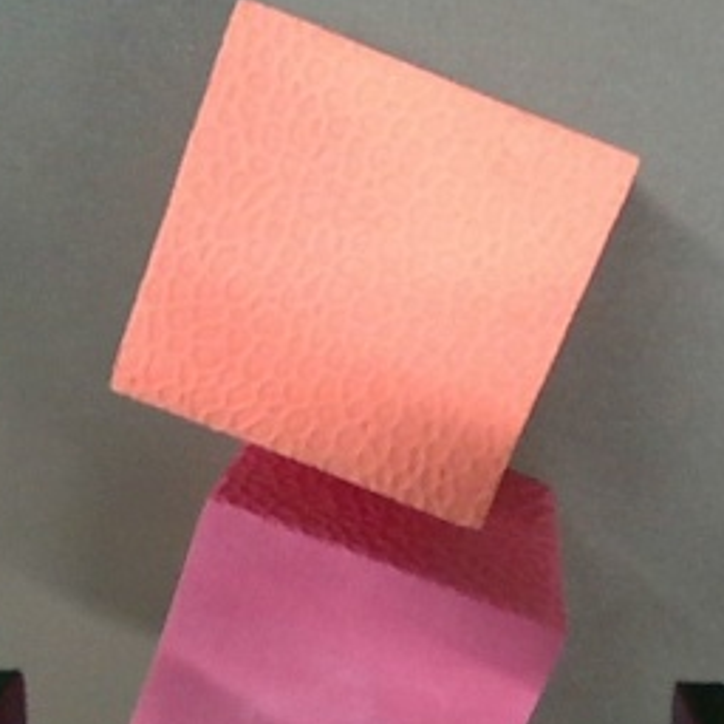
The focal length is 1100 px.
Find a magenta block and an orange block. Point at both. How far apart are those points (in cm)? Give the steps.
Magenta block: at (357, 649), depth: about 17.1 cm
Orange block: at (383, 238), depth: about 15.4 cm
Gap across the image: about 6.3 cm
Depth gap = 17.1 - 15.4 = 1.7 cm
Distance = sqrt(gap across the image^2 + depth gap^2) = sqrt(6.3^2 + 1.7^2) = 6.5 cm
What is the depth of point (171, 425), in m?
0.23
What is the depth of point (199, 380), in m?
0.16
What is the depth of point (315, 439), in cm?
16.2
